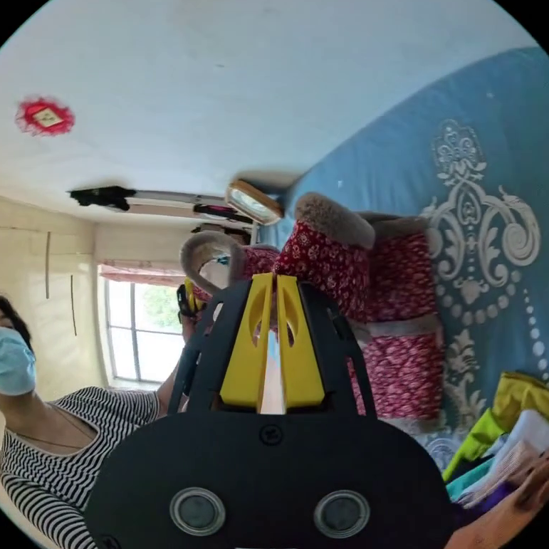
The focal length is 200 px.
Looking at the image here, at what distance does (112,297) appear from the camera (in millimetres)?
3188

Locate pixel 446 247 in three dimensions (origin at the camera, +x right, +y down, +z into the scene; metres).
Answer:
(0.288, -0.048, 0.258)

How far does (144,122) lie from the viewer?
18.72 inches

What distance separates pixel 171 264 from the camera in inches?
131.11

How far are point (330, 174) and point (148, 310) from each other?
4.067 meters

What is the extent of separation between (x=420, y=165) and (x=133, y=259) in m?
3.954

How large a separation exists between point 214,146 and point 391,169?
648 mm

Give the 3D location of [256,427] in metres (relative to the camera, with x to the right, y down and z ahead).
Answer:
(-0.005, 0.041, 0.044)

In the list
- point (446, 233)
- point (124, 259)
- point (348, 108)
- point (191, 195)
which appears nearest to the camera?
point (446, 233)

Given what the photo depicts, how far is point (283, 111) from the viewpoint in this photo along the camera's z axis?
1.495 ft

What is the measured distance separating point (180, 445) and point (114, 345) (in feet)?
16.082

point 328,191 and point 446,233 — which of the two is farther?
point 328,191

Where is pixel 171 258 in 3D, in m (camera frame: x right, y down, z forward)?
(-1.852, -0.291, 3.318)

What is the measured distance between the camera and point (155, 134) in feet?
1.850

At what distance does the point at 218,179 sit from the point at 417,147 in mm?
1022

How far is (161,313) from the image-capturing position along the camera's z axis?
356.6 centimetres

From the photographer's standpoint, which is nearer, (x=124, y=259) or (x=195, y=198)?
(x=195, y=198)

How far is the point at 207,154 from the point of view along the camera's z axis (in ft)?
2.477

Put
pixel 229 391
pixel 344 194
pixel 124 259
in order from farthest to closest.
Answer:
pixel 124 259, pixel 344 194, pixel 229 391

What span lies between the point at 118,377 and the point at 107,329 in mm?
1194

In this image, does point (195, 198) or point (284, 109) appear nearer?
point (284, 109)

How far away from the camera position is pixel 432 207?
11.12 inches

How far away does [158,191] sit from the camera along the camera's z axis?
1.323 meters
